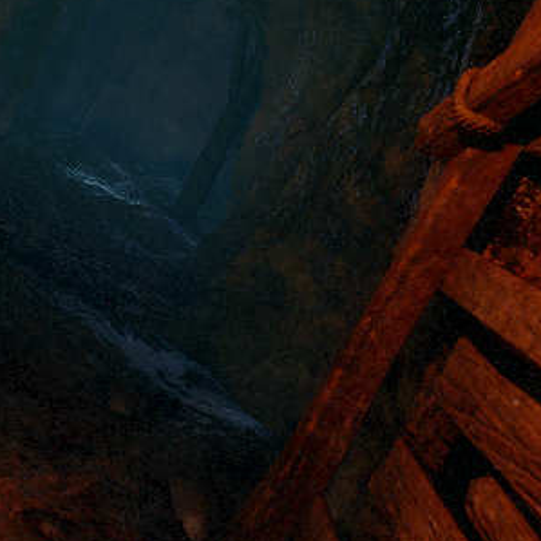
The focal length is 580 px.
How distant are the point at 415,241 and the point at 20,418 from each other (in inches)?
113

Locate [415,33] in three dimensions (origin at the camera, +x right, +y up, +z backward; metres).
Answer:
(1.22, 2.08, -5.13)

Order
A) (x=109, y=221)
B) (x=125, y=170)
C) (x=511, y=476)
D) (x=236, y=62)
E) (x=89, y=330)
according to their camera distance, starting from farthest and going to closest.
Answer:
(x=125, y=170) → (x=236, y=62) → (x=109, y=221) → (x=89, y=330) → (x=511, y=476)

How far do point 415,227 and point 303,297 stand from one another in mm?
2864

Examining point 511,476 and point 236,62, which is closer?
point 511,476

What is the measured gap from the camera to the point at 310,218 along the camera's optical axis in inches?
232

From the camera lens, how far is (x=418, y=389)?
3450 mm

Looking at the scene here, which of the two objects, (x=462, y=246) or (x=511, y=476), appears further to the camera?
(x=462, y=246)

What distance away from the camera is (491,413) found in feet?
7.37

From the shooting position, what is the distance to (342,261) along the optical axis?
5213 millimetres

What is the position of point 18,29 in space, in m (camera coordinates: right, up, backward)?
(-5.30, 5.11, -11.00)

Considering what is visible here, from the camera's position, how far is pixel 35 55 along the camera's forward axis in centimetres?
1010

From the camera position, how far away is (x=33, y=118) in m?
13.0

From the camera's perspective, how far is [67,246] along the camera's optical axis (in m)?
6.69

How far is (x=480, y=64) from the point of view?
355 centimetres

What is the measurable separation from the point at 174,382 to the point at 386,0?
4774 mm

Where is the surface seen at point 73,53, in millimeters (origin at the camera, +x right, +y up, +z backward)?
(-4921, 5465, -13353)

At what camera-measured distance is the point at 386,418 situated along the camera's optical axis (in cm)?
376

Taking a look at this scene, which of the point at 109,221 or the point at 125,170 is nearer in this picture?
the point at 109,221

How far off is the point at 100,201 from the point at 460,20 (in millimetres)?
6737

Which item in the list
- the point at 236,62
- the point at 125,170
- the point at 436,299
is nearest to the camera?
the point at 436,299

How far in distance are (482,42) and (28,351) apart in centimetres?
391

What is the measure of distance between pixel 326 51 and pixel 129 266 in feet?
12.6
